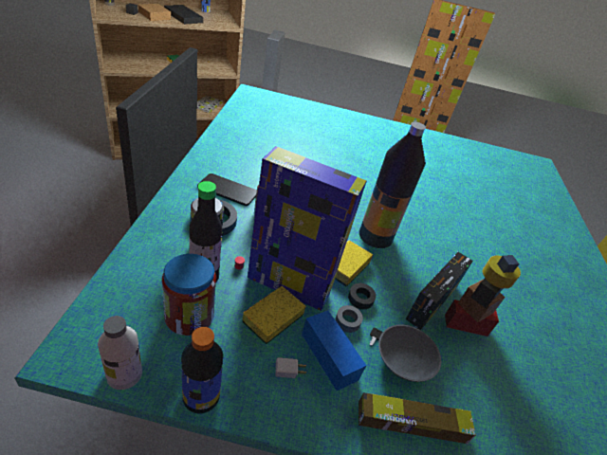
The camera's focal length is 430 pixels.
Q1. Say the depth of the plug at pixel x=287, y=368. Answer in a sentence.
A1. It's about 736 mm away.

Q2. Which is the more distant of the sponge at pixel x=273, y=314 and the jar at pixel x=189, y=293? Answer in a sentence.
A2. The sponge sits farther back.

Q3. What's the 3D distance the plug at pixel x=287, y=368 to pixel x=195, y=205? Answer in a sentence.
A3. I get 366 mm.

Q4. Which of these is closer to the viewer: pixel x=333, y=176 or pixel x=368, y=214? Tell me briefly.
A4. Pixel x=333, y=176, by the look of it.

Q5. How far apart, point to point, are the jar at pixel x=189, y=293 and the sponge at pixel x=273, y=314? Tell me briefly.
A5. About 179 mm.

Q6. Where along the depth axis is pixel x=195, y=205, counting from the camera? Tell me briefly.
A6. About 858 mm.

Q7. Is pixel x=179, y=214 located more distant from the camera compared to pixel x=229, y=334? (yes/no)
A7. yes

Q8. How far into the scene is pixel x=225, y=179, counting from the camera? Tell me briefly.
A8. Roughly 1129 mm.

